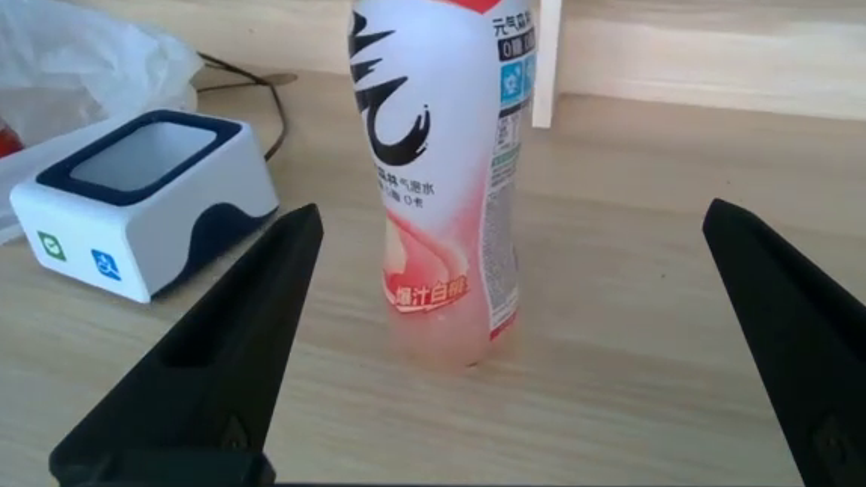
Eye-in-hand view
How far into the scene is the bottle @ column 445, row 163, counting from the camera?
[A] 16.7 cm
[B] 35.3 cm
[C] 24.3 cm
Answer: [A]
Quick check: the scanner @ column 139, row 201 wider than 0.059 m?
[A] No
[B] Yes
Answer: [B]
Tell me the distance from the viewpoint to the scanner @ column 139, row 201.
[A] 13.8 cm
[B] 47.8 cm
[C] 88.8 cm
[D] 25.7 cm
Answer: [D]
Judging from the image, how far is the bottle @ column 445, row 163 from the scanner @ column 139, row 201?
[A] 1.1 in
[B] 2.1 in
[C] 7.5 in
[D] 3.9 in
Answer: [C]
